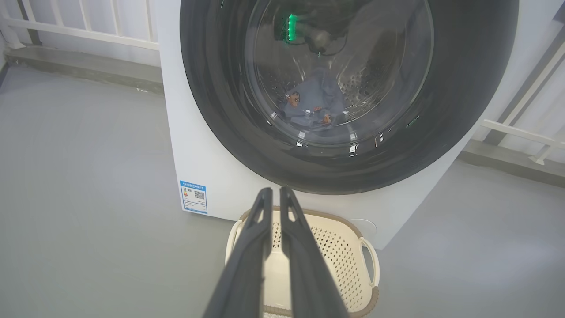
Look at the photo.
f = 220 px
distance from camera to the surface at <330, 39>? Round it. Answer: 35 cm
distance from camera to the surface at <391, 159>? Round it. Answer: 40 cm
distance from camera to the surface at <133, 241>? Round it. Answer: 54 cm
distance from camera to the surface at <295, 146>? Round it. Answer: 43 cm
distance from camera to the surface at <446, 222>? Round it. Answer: 84 cm
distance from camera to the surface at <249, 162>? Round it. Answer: 45 cm
